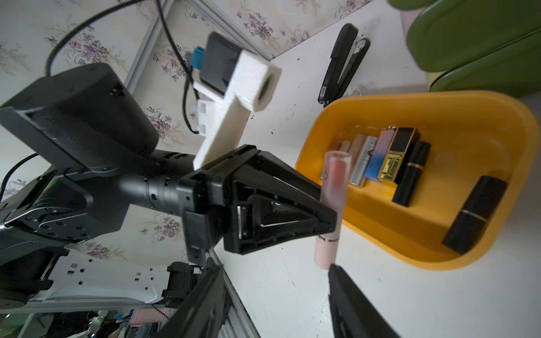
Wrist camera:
### Which way is the held lipstick at (x=335, y=175) from the hand, and how far along each of the hand's axes? Measure in centimetres.
The move is 4.5 cm to the right, 2.1 cm up and 5.9 cm forward.

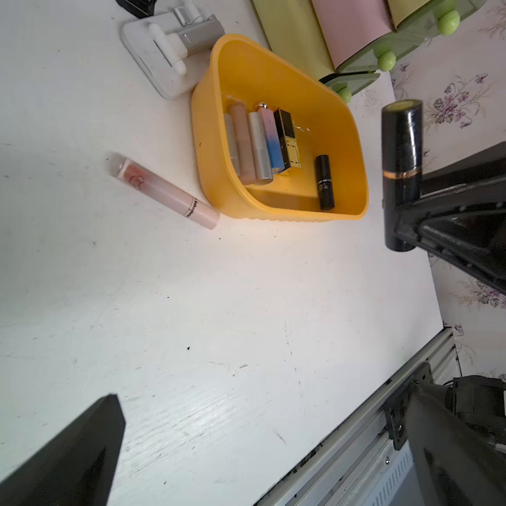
### Which way is the white holder at (x=164, y=57) from the hand, and how far along each of the hand's axes? Measure in centimetres.
The move is 10.1 cm to the left, 11.8 cm up and 24.6 cm forward.

